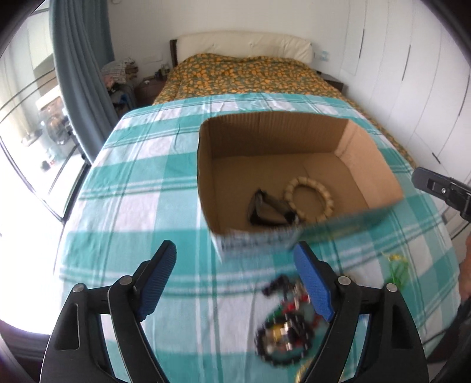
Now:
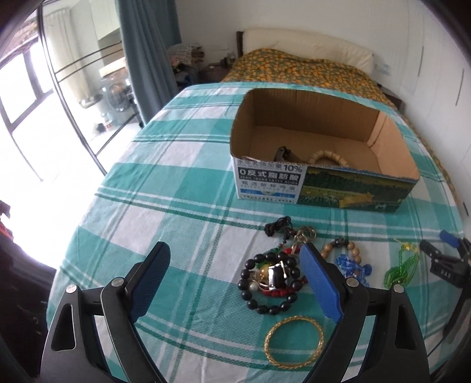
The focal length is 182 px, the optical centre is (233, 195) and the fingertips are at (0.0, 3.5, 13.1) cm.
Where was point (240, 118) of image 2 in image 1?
[201, 166]
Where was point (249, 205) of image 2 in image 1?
[236, 267]
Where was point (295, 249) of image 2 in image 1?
[298, 303]
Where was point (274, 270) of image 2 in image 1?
[285, 330]
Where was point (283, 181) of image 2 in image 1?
[273, 242]
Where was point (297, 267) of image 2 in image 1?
[305, 320]
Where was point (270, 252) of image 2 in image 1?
[277, 315]
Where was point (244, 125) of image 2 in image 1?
[206, 173]
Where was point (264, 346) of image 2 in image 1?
out of view
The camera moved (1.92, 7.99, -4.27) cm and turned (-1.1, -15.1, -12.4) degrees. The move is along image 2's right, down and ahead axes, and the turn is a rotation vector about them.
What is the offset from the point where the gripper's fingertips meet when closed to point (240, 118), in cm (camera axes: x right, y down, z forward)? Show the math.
Match in image 1: (201, 166)
Lens distortion: too large to triangulate
Depth ≈ 27.2 cm
Right of the camera ≈ 1.0 cm
Down from the camera ≈ -12.2 cm
From the fingertips = (right, down, depth) - fingertips = (1.0, -12.2, 27.2) - (0.0, 3.5, 13.1) = (1.0, -15.7, 14.1) cm
Would the fingertips close on that exact spot? no
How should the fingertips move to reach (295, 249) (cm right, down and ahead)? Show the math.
Match in image 1: (298, 303)
Lens distortion: too large to triangulate
Depth ≈ 20.5 cm
Right of the camera ≈ 7.4 cm
Down from the camera ≈ 6.5 cm
From the fingertips = (right, down, depth) - fingertips = (7.4, 6.5, 20.5) - (0.0, 3.5, 13.1) = (7.4, 3.0, 7.4) cm
Would the fingertips close on that exact spot? no
